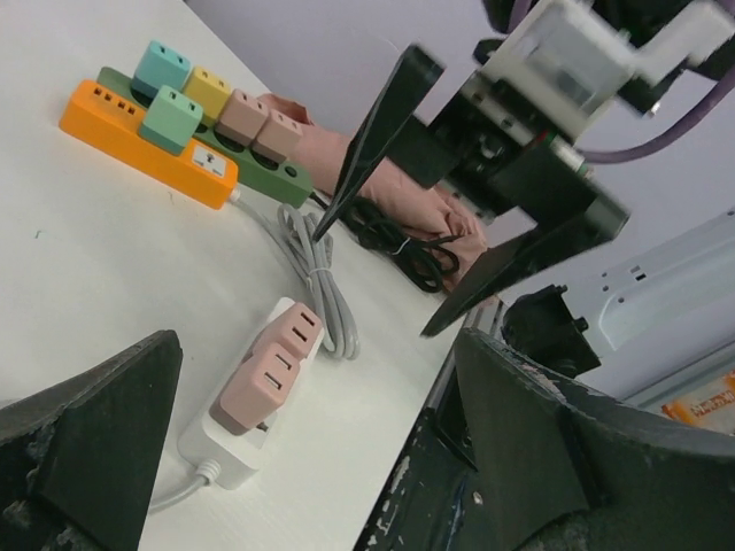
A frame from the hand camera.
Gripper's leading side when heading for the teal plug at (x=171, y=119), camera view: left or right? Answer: left
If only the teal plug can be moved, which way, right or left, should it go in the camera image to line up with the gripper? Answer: right
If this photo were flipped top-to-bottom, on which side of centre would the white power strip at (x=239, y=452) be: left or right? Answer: left
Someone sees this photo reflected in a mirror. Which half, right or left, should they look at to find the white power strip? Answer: right
